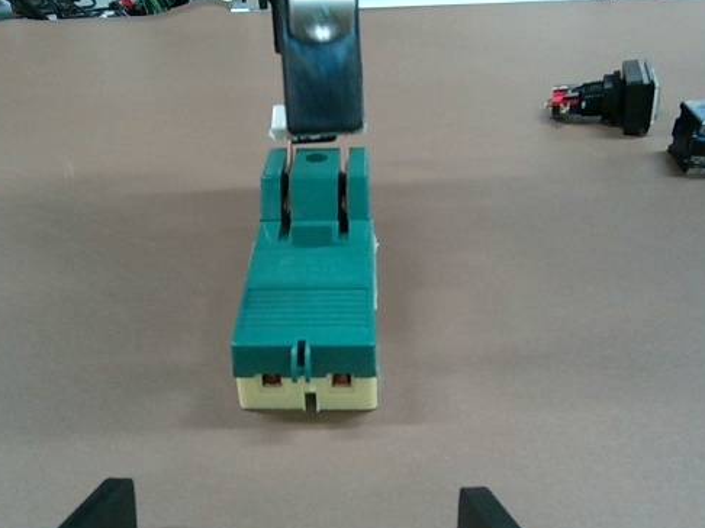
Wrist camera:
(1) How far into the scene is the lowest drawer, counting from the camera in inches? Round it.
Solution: I can't find the lowest drawer in this picture.
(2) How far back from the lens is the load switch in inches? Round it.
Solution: approximately 7 inches
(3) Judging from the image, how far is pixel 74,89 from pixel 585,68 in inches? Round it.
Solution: approximately 17 inches
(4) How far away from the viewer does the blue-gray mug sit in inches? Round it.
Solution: I'd need a view that shows the blue-gray mug, and this one doesn't.
